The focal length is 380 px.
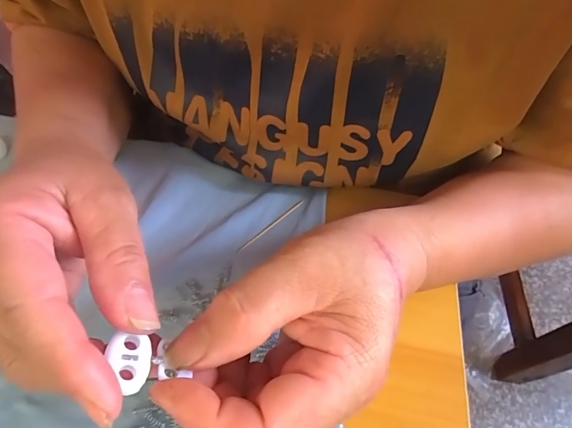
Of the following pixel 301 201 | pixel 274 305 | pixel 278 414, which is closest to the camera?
pixel 278 414

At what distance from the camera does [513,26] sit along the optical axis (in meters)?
0.184

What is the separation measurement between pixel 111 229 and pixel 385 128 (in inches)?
6.31

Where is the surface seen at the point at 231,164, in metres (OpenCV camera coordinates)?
(-0.040, -0.036, 0.274)

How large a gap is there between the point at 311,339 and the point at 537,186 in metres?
0.177

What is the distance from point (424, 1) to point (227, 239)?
0.169m

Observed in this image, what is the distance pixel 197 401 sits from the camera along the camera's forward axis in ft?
0.377

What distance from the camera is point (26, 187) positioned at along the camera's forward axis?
0.132 meters

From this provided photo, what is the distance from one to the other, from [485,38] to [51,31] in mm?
279

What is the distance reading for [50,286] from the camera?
4.51 inches

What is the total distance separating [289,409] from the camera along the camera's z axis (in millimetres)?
113

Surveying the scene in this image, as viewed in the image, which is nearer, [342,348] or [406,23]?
[342,348]

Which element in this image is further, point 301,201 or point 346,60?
point 301,201

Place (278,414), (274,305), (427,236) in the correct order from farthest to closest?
(427,236) > (274,305) > (278,414)

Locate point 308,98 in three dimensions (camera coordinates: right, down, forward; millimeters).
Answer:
(13, -66, 221)

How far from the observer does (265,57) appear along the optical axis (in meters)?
0.219

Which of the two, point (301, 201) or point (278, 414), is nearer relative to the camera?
point (278, 414)

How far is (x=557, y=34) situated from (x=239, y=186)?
19.8cm

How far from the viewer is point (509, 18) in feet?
0.594

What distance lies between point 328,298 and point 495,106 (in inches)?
6.19

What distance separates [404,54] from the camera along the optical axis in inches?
7.61

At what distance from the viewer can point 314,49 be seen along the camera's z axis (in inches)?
8.25

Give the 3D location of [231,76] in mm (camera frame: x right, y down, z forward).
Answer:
(-34, -85, 234)
